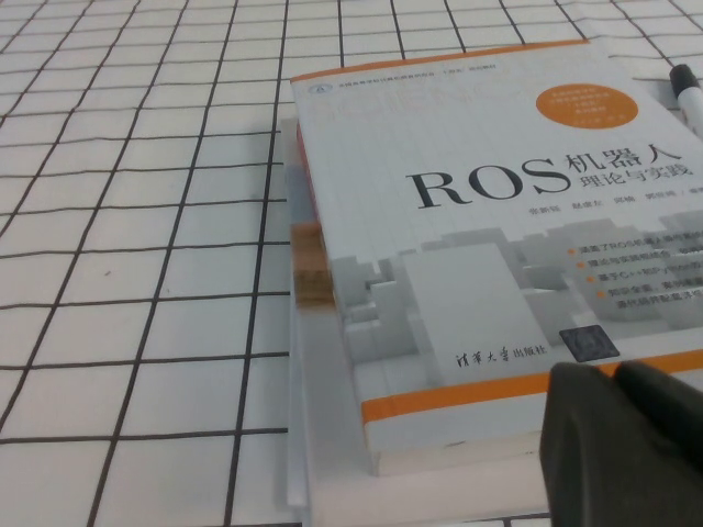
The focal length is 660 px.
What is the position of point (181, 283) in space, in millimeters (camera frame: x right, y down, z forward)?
(-81, 5, 331)

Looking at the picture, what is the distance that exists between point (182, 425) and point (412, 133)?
18.2 cm

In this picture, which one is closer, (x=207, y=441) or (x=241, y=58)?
(x=207, y=441)

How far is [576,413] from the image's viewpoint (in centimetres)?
9.5

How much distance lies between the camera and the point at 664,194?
28.9 centimetres

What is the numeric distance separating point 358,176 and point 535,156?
3.33 inches

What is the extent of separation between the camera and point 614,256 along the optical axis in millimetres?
259

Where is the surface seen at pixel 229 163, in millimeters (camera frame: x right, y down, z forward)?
(-72, -68, 414)

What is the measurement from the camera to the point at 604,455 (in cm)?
8.1

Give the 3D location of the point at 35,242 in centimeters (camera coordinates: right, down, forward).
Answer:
(-16.8, -1.7, 36.4)

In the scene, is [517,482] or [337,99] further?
[337,99]

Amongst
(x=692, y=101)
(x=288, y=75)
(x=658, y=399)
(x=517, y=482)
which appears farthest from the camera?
(x=288, y=75)

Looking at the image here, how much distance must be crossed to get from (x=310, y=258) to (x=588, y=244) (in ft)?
0.420

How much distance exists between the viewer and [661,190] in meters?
0.291

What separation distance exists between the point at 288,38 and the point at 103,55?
152 mm

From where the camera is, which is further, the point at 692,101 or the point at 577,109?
the point at 692,101

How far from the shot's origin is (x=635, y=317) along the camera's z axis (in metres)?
0.234

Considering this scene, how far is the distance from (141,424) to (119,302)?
77mm

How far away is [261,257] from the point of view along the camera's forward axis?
0.343 meters

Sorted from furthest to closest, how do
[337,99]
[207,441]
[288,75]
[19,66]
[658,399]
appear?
[19,66] → [288,75] → [337,99] → [207,441] → [658,399]

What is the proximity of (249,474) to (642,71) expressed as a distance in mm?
399

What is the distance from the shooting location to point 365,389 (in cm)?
21.8

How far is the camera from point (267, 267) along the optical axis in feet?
1.104
